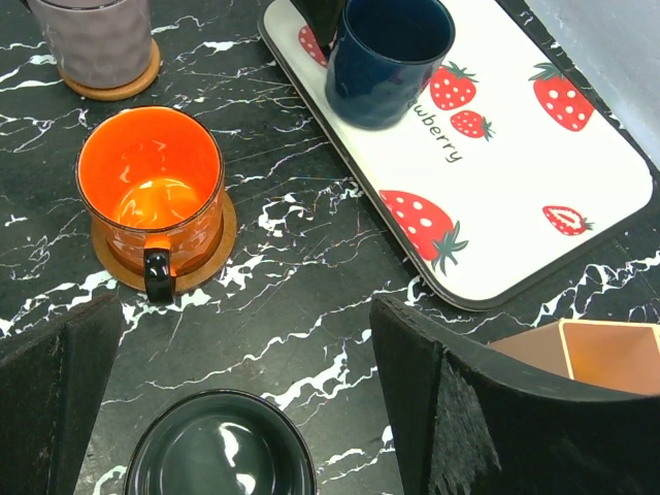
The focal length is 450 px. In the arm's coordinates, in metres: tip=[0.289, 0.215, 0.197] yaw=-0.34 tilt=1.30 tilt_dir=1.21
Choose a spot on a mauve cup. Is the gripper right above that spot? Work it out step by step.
Mauve cup: pixel (94, 30)
Going straight down, the gripper lands at: (226, 382)
Gap right in the image ≈ -0.105 m
Gap up in the image ≈ 0.234 m
Image right, in the arm's axes = (cos(yaw), sin(yaw)) = (cos(-0.34), sin(-0.34)) = (0.943, -0.333)
Image up, in the arm's axes = (-sin(yaw), cos(yaw)) = (0.333, 0.943)
Move = gap right · image right + gap up · image up = -0.105 · (0.943, -0.333) + 0.234 · (0.333, 0.943) = (-0.021, 0.256) m
Target = tip + move = (0.289, 0.215) + (-0.021, 0.256) = (0.268, 0.471) m
Length of the move = √((-0.021)² + 0.256²) = 0.257 m
Lined up (within 0.02 m)? 0.257 ≥ 0.02, so no
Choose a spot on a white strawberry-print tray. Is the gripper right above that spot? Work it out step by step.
White strawberry-print tray: pixel (504, 175)
Going straight down, the gripper lands at: (226, 382)
Gap right in the image ≈ 0.247 m
Gap up in the image ≈ 0.182 m
Image right, in the arm's axes = (cos(yaw), sin(yaw)) = (cos(-0.34), sin(-0.34)) = (0.943, -0.333)
Image up, in the arm's axes = (-sin(yaw), cos(yaw)) = (0.333, 0.943)
Move = gap right · image right + gap up · image up = 0.247 · (0.943, -0.333) + 0.182 · (0.333, 0.943) = (0.294, 0.089) m
Target = tip + move = (0.289, 0.215) + (0.294, 0.089) = (0.583, 0.304) m
Length of the move = √(0.294² + 0.089²) = 0.307 m
Lined up (within 0.02 m)? 0.307 ≥ 0.02, so no
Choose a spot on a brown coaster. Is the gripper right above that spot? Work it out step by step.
Brown coaster: pixel (116, 93)
Going straight down, the gripper lands at: (226, 382)
Gap right in the image ≈ -0.102 m
Gap up in the image ≈ 0.238 m
Image right, in the arm's axes = (cos(yaw), sin(yaw)) = (cos(-0.34), sin(-0.34)) = (0.943, -0.333)
Image up, in the arm's axes = (-sin(yaw), cos(yaw)) = (0.333, 0.943)
Move = gap right · image right + gap up · image up = -0.102 · (0.943, -0.333) + 0.238 · (0.333, 0.943) = (-0.017, 0.258) m
Target = tip + move = (0.289, 0.215) + (-0.017, 0.258) = (0.272, 0.473) m
Length of the move = √((-0.017)² + 0.258²) = 0.259 m
Lined up (within 0.02 m)? 0.259 ≥ 0.02, so no
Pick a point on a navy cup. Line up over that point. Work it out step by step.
Navy cup: pixel (395, 33)
Going straight down, the gripper lands at: (226, 382)
Gap right in the image ≈ 0.133 m
Gap up in the image ≈ 0.279 m
Image right, in the arm's axes = (cos(yaw), sin(yaw)) = (cos(-0.34), sin(-0.34)) = (0.943, -0.333)
Image up, in the arm's axes = (-sin(yaw), cos(yaw)) = (0.333, 0.943)
Move = gap right · image right + gap up · image up = 0.133 · (0.943, -0.333) + 0.279 · (0.333, 0.943) = (0.218, 0.219) m
Target = tip + move = (0.289, 0.215) + (0.218, 0.219) = (0.507, 0.434) m
Length of the move = √(0.218² + 0.219²) = 0.309 m
Already lined up (within 0.02 m)? 0.309 ≥ 0.02, so no
